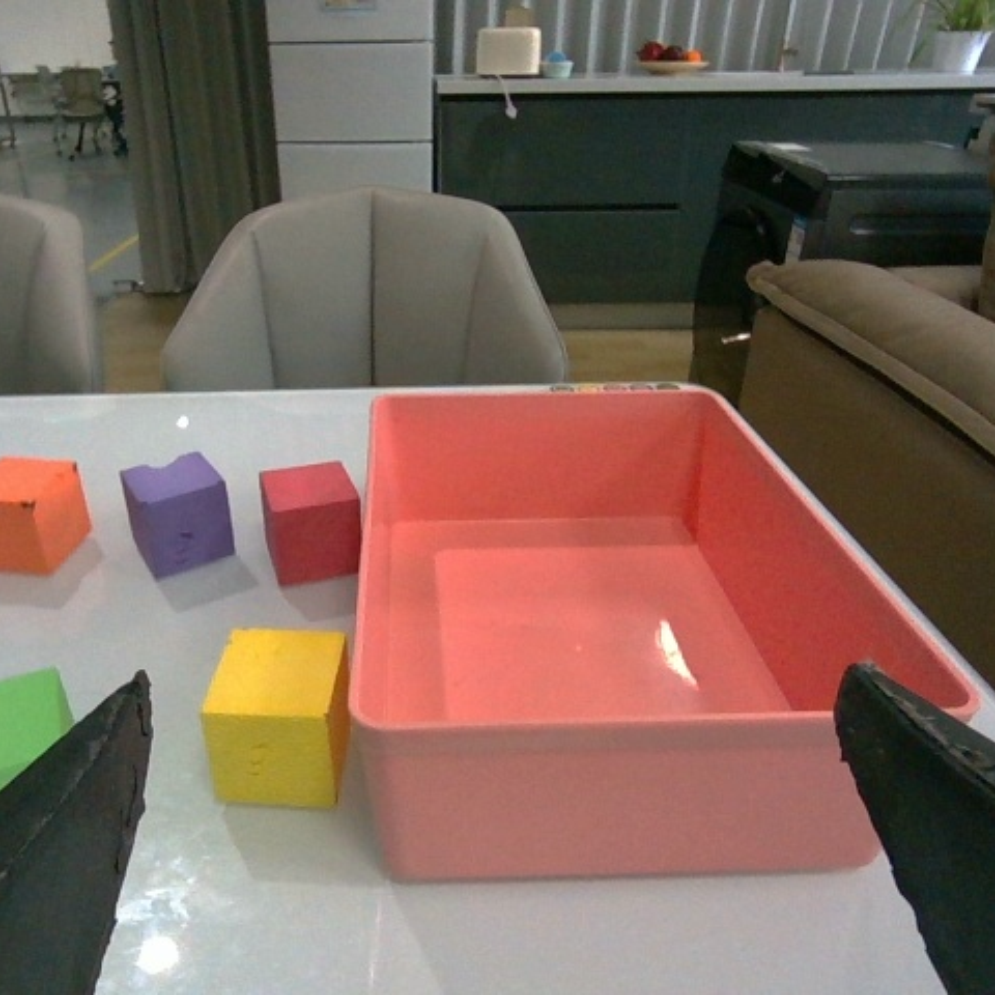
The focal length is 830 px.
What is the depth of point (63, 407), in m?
0.849
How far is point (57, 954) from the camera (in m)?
0.078
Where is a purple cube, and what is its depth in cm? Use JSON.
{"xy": [177, 502], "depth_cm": 55.4}
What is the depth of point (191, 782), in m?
0.421
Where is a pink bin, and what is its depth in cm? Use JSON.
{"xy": [614, 616], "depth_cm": 52.9}
